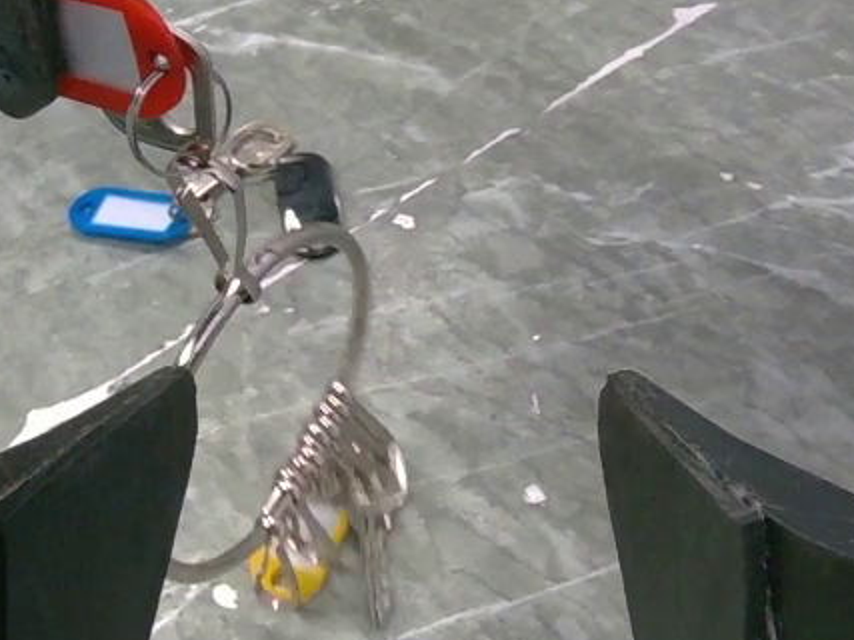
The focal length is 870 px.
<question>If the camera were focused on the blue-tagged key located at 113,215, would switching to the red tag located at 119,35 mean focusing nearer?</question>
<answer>Yes</answer>
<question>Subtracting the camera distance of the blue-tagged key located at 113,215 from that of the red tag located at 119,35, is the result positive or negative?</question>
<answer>Negative</answer>
